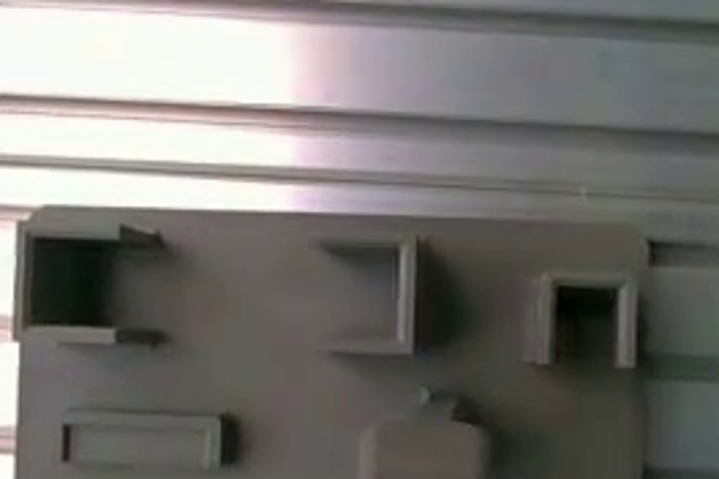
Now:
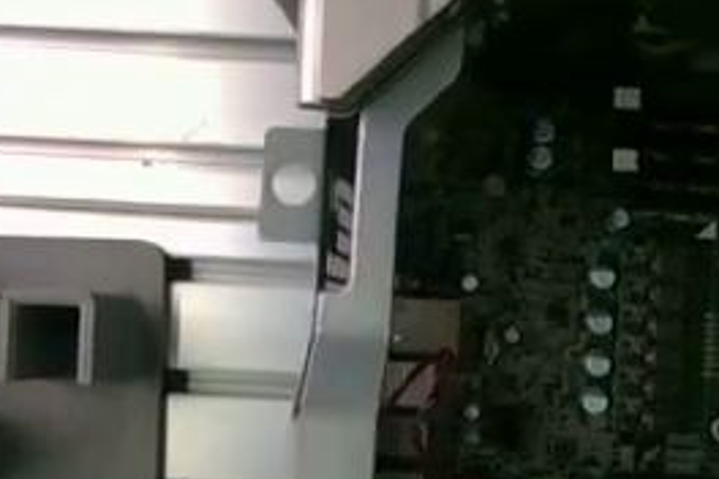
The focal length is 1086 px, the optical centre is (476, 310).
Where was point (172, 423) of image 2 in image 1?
[655, 409]
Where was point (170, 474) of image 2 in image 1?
[652, 460]
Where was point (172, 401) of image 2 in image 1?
[654, 387]
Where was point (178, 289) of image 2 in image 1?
[660, 274]
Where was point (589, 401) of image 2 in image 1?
out of view
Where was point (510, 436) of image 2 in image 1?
out of view
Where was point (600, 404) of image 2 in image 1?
out of view
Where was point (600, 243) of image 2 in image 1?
out of view
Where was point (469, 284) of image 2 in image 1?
out of view
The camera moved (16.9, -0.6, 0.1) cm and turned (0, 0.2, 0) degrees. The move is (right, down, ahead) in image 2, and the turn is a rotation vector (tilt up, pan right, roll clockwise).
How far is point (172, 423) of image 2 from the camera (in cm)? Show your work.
In image 1: (655, 409)
Lens distortion: small
With the camera's turn undone = (655, 409) rotated by (0, -0.2, 0) degrees = (651, 409)
Disparity in x = 651 - 172 = 479 px
Pixels from centre = 651 - 476 = 175 px
Depth = (focal length * move right - pixels from centre * move ahead) / disparity = (1086 * 16.9 - 175 * 0.1) / 479 = (18353.4 - 17.5) / 479 = 18335.9 / 479 = 38.3 cm
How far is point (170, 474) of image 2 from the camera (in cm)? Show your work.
In image 1: (652, 460)
Lens distortion: small
With the camera's turn undone = (652, 460) rotated by (0, -0.2, 0) degrees = (648, 460)
Disparity in x = 648 - 170 = 478 px
Pixels from centre = 648 - 476 = 172 px
Depth = (focal length * move right - pixels from centre * move ahead) / disparity = (1086 * 16.9 - 172 * 0.1) / 478 = (18353.4 - 17.2) / 478 = 18336.2 / 478 = 38.4 cm
